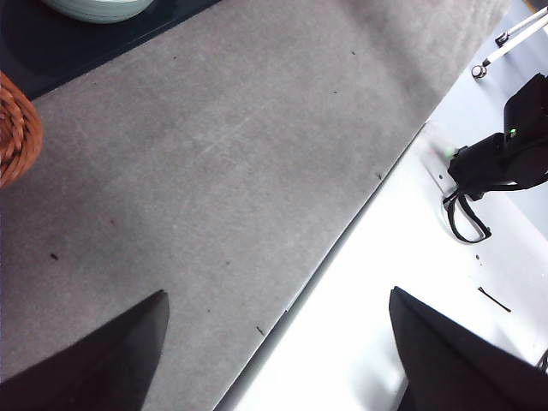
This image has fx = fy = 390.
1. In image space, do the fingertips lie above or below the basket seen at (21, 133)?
below
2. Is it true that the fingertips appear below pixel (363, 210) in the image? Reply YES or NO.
YES
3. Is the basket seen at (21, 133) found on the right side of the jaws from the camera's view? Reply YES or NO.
NO
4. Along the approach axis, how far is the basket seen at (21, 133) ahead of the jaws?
4.4 in
